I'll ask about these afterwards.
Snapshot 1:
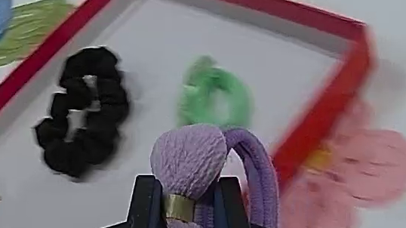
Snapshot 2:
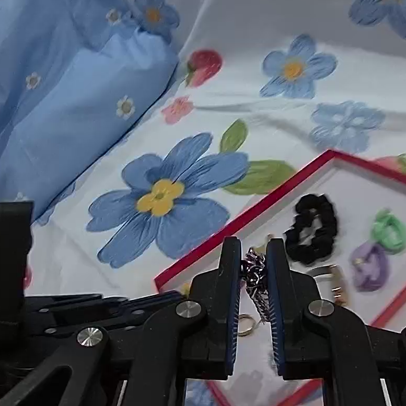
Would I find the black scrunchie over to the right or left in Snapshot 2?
right
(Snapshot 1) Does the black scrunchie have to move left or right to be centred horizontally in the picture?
right
